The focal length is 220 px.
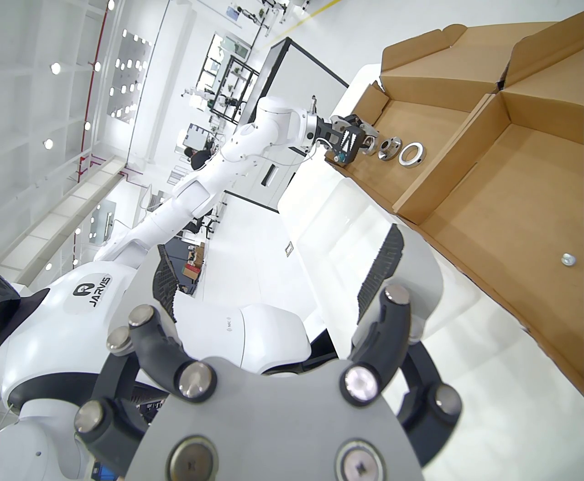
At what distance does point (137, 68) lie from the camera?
4962 mm

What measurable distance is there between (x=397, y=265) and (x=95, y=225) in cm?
724.0

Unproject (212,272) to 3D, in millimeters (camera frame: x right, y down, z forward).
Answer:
(-1342, 793, 4457)

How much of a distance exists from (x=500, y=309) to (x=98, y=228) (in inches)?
285.60

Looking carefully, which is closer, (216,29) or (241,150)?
(241,150)

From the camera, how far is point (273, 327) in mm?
559

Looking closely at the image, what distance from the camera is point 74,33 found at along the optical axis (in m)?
3.53

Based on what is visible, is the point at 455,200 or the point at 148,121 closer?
the point at 455,200

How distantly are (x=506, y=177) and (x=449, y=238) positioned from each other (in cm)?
11.4

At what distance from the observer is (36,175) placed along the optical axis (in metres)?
4.01

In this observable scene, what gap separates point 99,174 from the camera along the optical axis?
533.8 centimetres

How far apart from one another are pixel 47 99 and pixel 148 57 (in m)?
2.40

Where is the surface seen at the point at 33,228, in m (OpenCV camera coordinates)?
(-4.741, -0.108, 4.034)

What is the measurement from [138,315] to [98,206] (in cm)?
703.3

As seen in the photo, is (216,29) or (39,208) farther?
(216,29)

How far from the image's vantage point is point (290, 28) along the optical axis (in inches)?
169.92

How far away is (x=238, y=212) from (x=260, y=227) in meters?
1.27

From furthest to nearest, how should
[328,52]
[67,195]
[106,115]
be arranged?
1. [106,115]
2. [67,195]
3. [328,52]

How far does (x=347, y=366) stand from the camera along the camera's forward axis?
57 millimetres

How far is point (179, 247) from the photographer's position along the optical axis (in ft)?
16.63

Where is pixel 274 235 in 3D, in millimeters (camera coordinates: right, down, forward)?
(-56, 22, 2641)

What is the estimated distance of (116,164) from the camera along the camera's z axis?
5.65 meters

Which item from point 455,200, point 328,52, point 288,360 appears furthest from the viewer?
point 328,52
